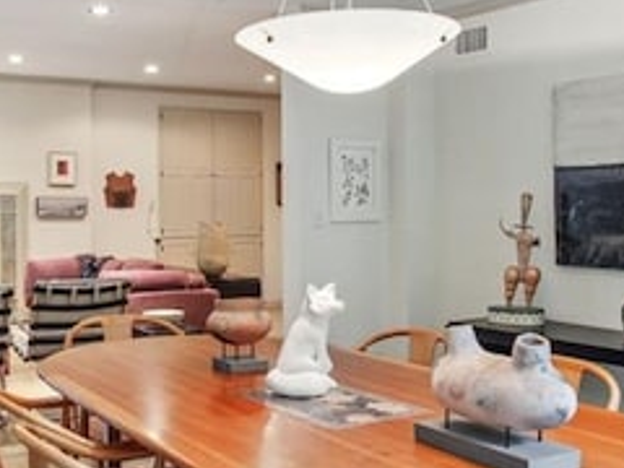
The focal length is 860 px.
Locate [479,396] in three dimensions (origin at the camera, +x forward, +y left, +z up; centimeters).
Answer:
(179, -33, -33)

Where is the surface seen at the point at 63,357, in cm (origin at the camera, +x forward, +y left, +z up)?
(298, 87, -43)

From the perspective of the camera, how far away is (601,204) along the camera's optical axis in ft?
13.9

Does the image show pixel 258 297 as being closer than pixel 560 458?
No

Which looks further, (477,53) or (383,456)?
(477,53)

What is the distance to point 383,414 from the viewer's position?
2.22m

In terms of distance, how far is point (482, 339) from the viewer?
4241 mm

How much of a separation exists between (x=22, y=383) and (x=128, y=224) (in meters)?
3.63

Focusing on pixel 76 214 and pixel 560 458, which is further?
pixel 76 214

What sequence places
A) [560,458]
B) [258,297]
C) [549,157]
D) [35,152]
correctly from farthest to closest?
[258,297] > [35,152] > [549,157] > [560,458]

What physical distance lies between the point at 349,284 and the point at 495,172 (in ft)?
3.56

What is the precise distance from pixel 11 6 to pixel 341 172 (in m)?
2.45

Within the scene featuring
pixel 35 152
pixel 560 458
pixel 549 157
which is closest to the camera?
pixel 560 458

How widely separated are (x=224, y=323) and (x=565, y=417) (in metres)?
1.28

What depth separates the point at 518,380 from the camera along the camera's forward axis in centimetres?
174

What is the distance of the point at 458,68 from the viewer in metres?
5.05

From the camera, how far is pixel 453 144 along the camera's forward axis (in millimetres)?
5085

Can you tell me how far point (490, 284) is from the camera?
485 cm

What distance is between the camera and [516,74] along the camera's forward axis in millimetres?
4693

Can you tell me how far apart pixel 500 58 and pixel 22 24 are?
3.43 metres

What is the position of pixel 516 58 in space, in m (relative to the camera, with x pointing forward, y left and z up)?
(4.69, -1.09, 0.95)

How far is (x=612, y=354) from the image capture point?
12.2 ft

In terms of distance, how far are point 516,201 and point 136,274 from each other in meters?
3.31
